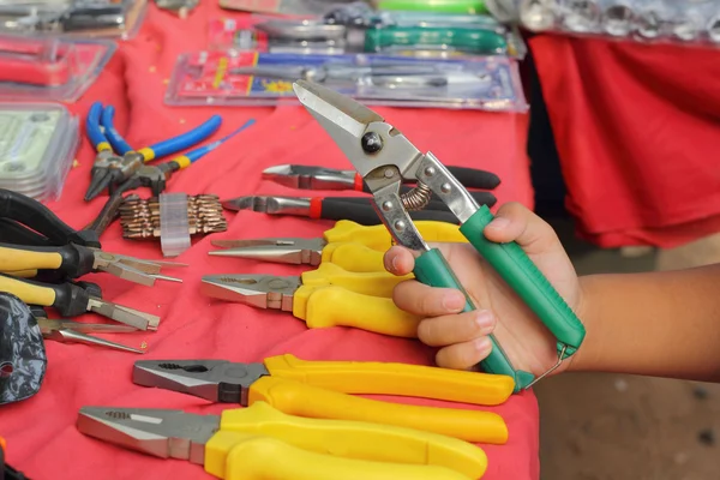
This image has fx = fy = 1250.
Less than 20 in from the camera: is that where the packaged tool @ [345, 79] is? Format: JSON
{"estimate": false}
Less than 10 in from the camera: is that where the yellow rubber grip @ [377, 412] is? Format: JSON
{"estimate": false}
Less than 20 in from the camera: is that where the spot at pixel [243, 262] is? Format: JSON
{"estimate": false}
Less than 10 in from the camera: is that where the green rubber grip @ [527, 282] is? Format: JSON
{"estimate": false}
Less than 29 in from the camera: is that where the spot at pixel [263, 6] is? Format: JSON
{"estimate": false}
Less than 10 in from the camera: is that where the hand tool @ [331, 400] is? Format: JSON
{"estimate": false}
